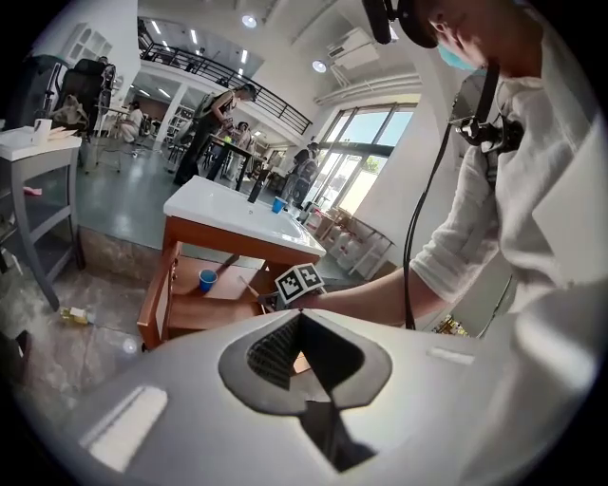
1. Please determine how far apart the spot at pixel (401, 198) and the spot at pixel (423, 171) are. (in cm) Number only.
66
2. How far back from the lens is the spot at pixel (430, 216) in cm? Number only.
178
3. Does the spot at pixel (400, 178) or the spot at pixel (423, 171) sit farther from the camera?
spot at pixel (400, 178)
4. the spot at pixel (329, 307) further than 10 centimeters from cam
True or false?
True.
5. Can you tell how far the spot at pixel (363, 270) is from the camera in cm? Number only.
228
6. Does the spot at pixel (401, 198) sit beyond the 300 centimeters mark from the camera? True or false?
False.
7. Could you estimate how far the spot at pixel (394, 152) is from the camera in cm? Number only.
240
